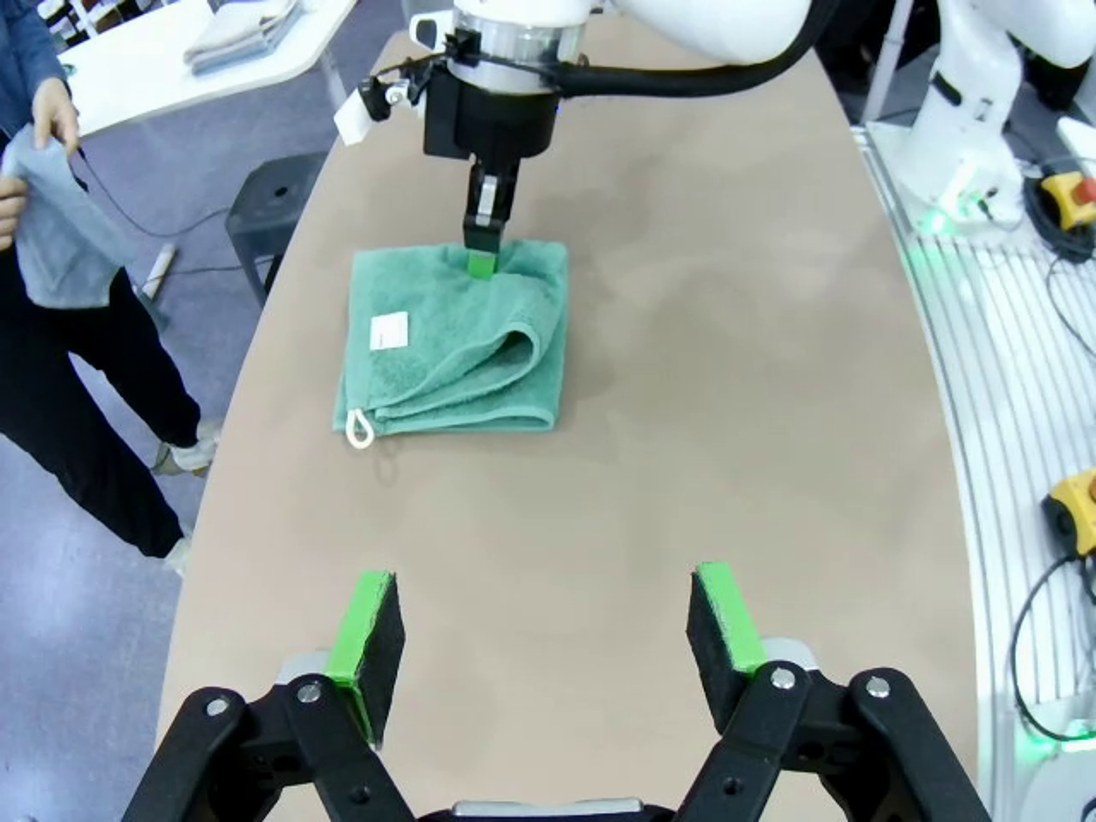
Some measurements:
breadth of the green towel at pixel column 476, row 367:
18 cm
larger camera distance the green towel at pixel column 476, row 367 or the dark stool at pixel column 268, row 206:
the dark stool
